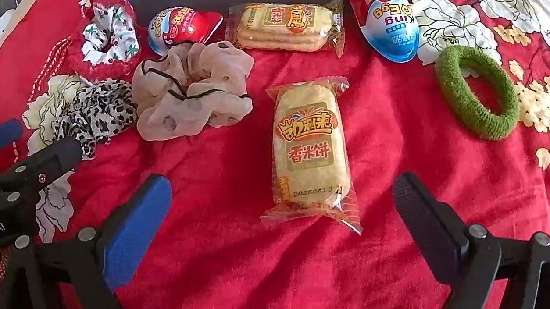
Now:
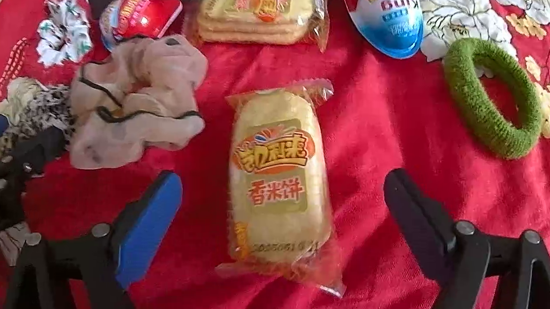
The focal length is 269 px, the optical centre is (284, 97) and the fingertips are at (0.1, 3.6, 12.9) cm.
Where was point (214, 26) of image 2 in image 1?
[254, 36]
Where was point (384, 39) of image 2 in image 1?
[388, 47]
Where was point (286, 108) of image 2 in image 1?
[315, 94]
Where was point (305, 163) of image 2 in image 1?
[331, 132]
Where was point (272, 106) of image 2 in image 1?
[304, 93]
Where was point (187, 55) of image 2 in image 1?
[239, 55]
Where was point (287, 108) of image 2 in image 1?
[316, 95]
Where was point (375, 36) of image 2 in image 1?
[380, 45]
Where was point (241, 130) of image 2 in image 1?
[281, 111]
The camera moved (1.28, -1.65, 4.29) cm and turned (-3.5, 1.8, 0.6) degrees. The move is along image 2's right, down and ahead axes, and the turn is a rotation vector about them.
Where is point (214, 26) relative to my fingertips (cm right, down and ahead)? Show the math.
In image 1: (254, 36)
Lens distortion: small
Corrected for the turn = (254, 36) rotated by (3.5, -1.8, -0.6) degrees = (244, 19)
Disparity in x = 244 - 214 = 30 px
Pixels from centre = 244 - 284 = -40 px
Depth = (focal length * move right - pixels from centre * move ahead) / disparity = (269 * 1.28 - (-40) * 4.29) / 30 = (344.32 - (-171.6)) / 30 = 515.92 / 30 = 17.2 cm
Right of the camera ≈ -4.7 cm
Down from the camera ≈ -4.7 cm
From the fingertips = (right, down, depth) - fingertips = (-4.7, -4.7, 17.2) - (0.1, 3.6, 12.9) = (-4.8, -8.3, 4.3) cm
Between the fingers? no
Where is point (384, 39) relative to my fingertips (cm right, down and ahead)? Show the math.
In image 1: (388, 47)
Lens distortion: small
Corrected for the turn = (388, 47) rotated by (3.5, -1.8, -0.6) degrees = (379, 29)
Disparity in y = 29 - 39 = -10 px
Pixels from centre = 29 - 97 = -68 px
Depth = (focal length * move down - pixels from centre * move ahead) / disparity = (269 * (-1.65) - (-68) * 4.29) / (-10) = (-443.85 - (-291.72)) / (-10) = -152.13 / (-10) = 15.2 cm
Right of the camera ≈ 6.0 cm
Down from the camera ≈ -3.5 cm
From the fingertips = (right, down, depth) - fingertips = (6.0, -3.5, 15.2) - (0.1, 3.6, 12.9) = (5.9, -7.1, 2.3) cm
Between the fingers? no
